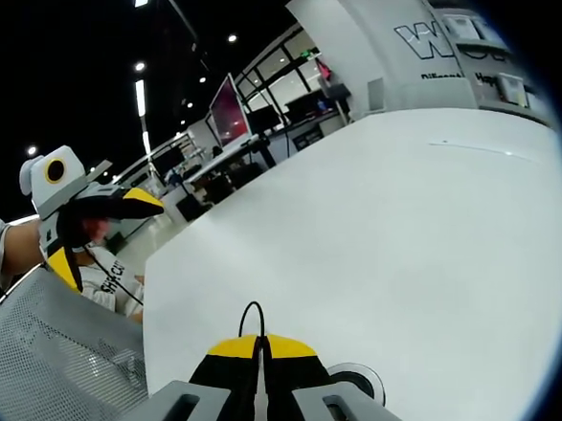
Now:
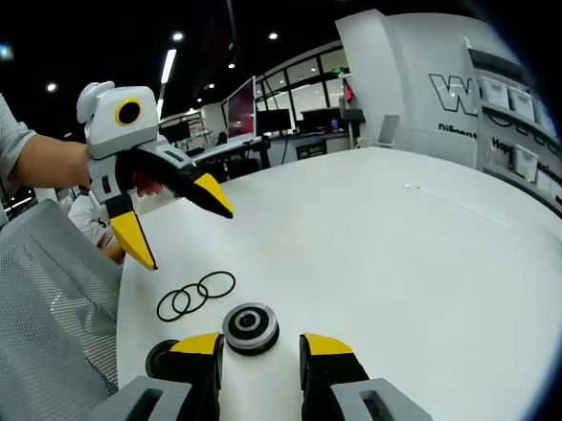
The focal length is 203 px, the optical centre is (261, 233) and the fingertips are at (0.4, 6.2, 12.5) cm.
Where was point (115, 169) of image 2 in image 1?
[56, 222]
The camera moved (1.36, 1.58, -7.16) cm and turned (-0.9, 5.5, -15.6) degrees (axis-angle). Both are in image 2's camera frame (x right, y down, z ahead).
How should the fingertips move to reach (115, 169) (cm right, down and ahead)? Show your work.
Match in image 1: (56, 222)
Lens distortion: too large to triangulate
Depth by eye ≈ 14.6 cm
Right of the camera ≈ -13.6 cm
Down from the camera ≈ -6.0 cm
From the fingertips = (right, down, depth) - fingertips = (-13.6, -6.0, 14.6) - (0.4, 6.2, 12.5) = (-14.0, -12.2, 2.1) cm
Would closing now pinch that exact spot? no
